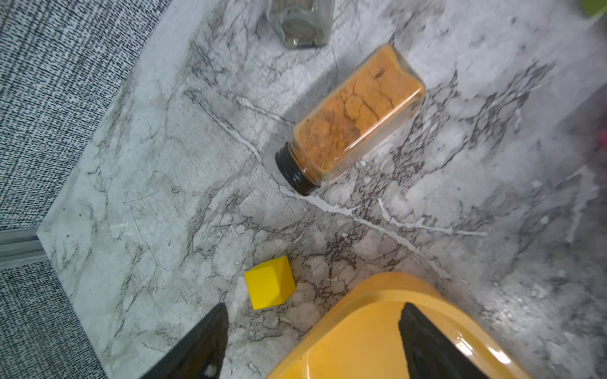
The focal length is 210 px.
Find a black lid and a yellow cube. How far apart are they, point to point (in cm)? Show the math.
Black lid: pixel (304, 186), depth ≈ 15.4 cm
Yellow cube: pixel (270, 283), depth ≈ 17.0 cm
Gap in the image plane ≈ 7.8 cm
Depth gap = 17.0 - 15.4 = 1.6 cm
Distance = sqrt(gap in the image plane^2 + depth gap^2) = sqrt(7.8^2 + 1.6^2) = 8.0 cm
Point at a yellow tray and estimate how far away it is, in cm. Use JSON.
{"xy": [351, 346], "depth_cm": 17.9}
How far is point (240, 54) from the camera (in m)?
0.21
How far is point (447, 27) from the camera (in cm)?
15.6
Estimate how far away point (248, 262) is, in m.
0.21
